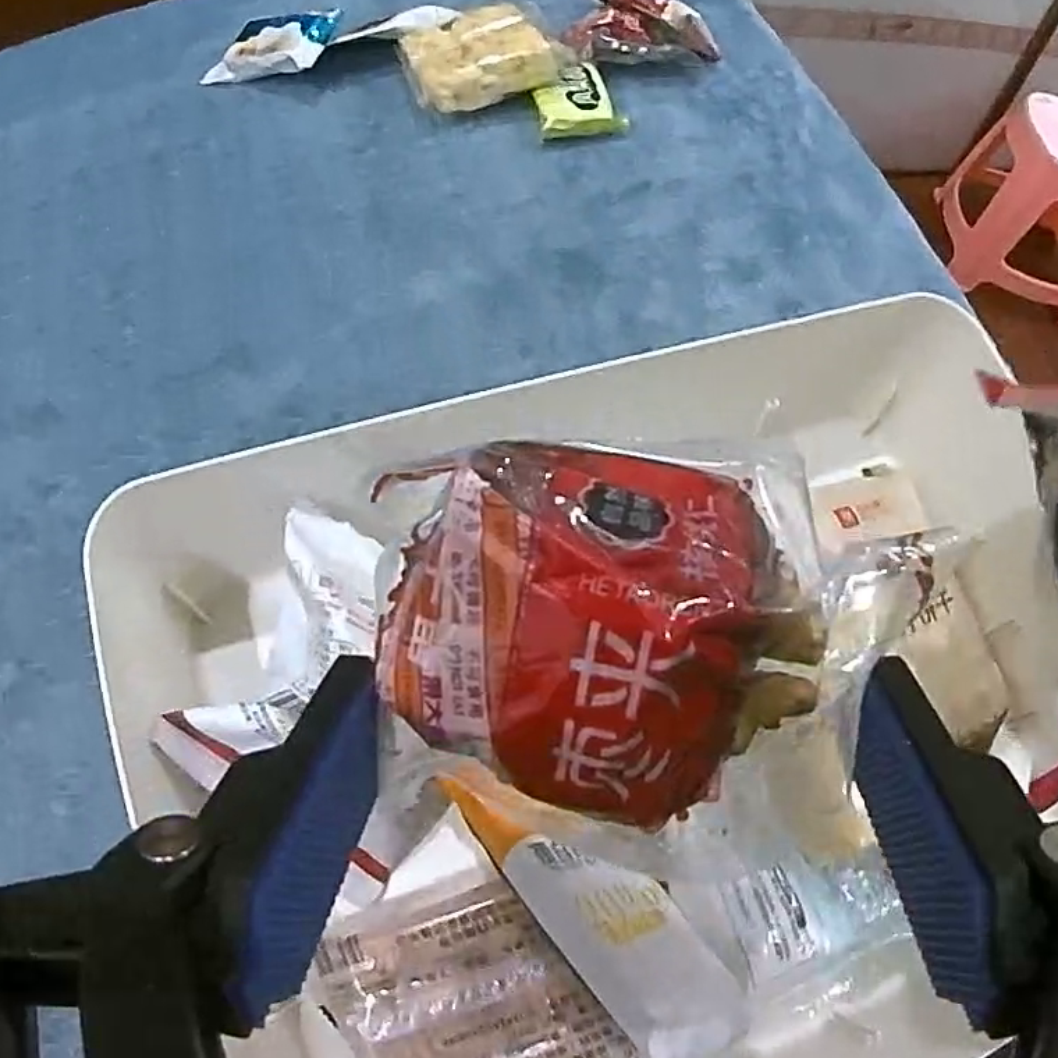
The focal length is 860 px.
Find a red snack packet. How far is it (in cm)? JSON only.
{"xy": [602, 627], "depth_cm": 9.4}
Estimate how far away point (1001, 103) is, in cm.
132.6
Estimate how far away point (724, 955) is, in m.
0.223
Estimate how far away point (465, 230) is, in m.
0.388
